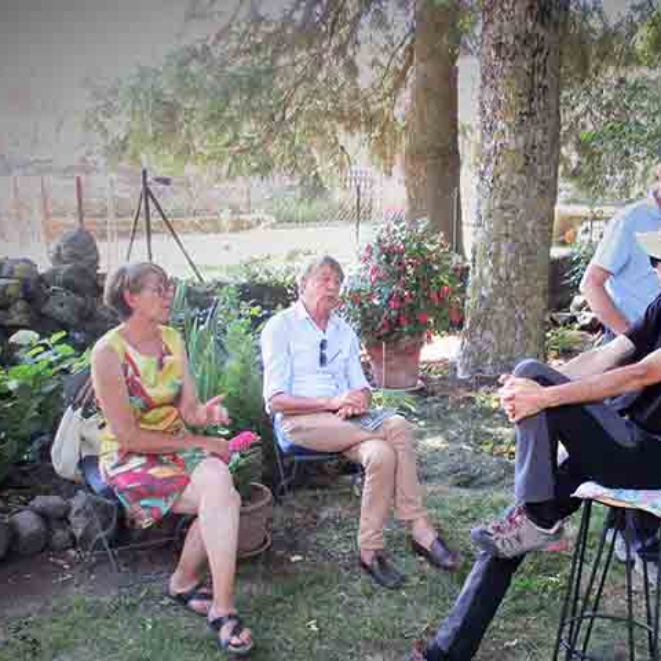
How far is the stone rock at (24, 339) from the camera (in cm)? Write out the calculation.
Opposite edges: (8, 339), (39, 339)
Actual size ≈ 17.9 cm
Size in the image = 39 - 8 = 31 px
Focal length ≈ 820 px
Distance from the camera = focal length * actual size / size in the image = 820 * 17.9 / 31 = 473.5 cm
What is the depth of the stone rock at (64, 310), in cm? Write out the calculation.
Opposite edges: (44, 298), (85, 319)
Actual size ≈ 30.9 cm
Size in the image = sqrt((85 - 44)^2 + (319 - 298)^2) = 46 px
Distance from the camera = focal length * actual size / size in the image = 820 * 30.9 / 46 = 550.8 cm
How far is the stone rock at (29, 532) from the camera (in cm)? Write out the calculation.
Opposite edges: (29, 508), (29, 555)
Actual size ≈ 20.6 cm
Size in the image = 555 - 508 = 47 px
Distance from the camera = focal length * actual size / size in the image = 820 * 20.6 / 47 = 359.4 cm
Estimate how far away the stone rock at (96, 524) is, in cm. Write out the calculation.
Opposite edges: (88, 491), (88, 551)
Actual size ≈ 26.3 cm
Size in the image = 551 - 491 = 60 px
Distance from the camera = focal length * actual size / size in the image = 820 * 26.3 / 60 = 359.4 cm
